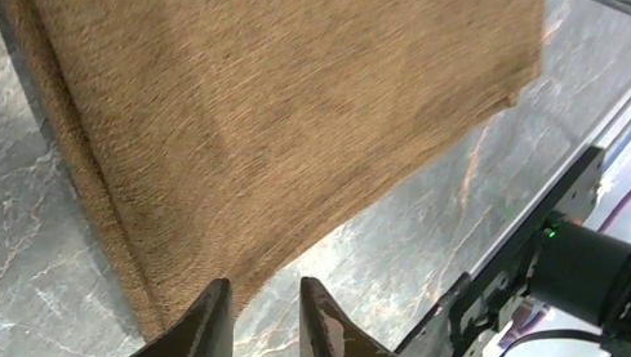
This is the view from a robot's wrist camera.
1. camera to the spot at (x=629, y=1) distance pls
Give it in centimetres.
It's about 9.1 centimetres away.
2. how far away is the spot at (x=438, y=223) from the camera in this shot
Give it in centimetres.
Roughly 31.5 centimetres from the viewpoint.
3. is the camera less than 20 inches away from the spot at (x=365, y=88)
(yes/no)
Yes
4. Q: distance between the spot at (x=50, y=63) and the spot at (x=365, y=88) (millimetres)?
Close to 122 millimetres.
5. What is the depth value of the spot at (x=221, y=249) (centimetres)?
About 19.2 centimetres.
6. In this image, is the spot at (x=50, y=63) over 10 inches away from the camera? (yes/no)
No
